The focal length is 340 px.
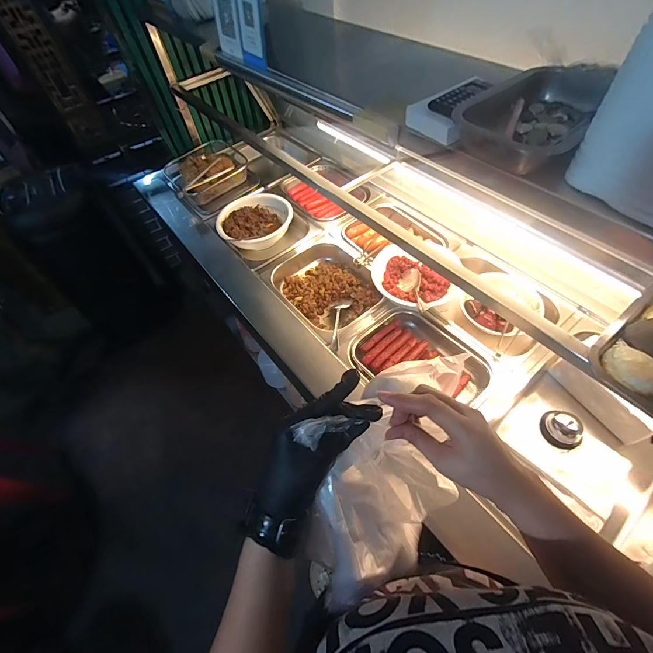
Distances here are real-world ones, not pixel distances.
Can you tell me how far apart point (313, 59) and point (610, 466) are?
1.487m

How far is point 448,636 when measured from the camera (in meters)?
0.231

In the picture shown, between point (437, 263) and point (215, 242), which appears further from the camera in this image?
point (215, 242)

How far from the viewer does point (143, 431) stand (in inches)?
61.27

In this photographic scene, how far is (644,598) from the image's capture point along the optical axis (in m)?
0.296

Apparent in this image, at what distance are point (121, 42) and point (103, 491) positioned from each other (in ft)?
6.201

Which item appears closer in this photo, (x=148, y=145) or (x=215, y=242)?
(x=215, y=242)

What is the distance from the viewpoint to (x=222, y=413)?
1.642 meters

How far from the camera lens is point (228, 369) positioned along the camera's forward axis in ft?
5.630

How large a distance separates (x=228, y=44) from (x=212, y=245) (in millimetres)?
504

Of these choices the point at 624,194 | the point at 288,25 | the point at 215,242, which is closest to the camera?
the point at 624,194

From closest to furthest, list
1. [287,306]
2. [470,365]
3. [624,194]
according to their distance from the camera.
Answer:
1. [624,194]
2. [470,365]
3. [287,306]

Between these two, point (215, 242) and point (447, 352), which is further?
point (215, 242)

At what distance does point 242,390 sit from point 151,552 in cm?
73.4

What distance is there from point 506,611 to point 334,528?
0.150 m

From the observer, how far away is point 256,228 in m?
1.169

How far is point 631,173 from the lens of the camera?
323 millimetres

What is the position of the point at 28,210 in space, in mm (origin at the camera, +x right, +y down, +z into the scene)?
(-1238, -482, 1405)

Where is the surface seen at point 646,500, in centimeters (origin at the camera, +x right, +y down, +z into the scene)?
(64.2, 34.8, 67.8)

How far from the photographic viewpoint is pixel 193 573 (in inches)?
52.01

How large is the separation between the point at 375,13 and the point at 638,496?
1.378 m

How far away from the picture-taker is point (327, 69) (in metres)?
1.186

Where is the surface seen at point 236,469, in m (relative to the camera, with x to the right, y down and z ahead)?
(-0.417, 0.664, 1.570)
